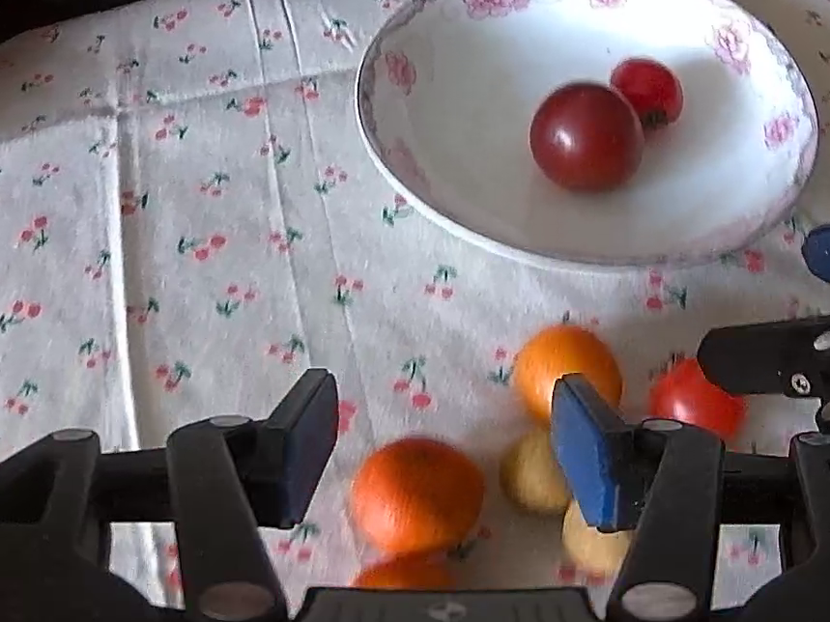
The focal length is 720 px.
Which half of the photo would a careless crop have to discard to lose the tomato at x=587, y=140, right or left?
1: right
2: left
1: right
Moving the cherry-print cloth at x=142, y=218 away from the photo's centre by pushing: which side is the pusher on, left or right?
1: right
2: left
1: right
